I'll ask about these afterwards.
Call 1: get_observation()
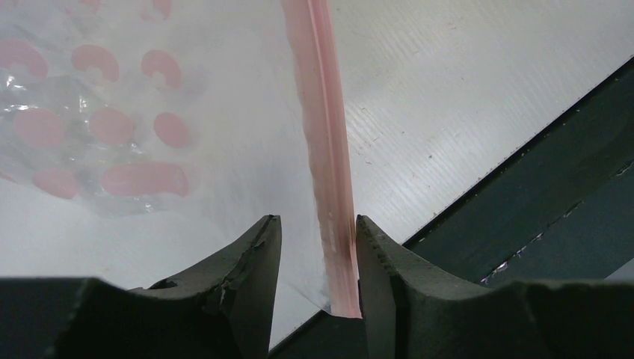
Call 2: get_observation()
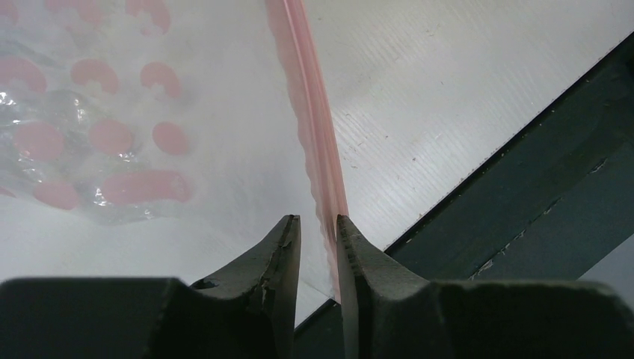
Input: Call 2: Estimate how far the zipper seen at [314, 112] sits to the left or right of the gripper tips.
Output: 0.4 cm left
